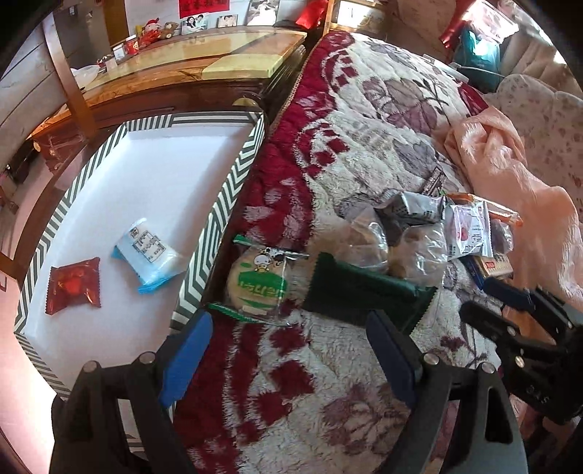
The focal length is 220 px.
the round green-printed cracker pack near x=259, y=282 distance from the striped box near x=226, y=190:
7.6 cm
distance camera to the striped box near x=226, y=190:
16.6 cm
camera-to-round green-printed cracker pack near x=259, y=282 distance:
16.3 cm
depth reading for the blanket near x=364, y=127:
30.0 cm
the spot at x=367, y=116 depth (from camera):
34.3 cm
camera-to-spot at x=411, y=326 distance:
14.8 cm
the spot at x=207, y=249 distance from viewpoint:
15.1 cm
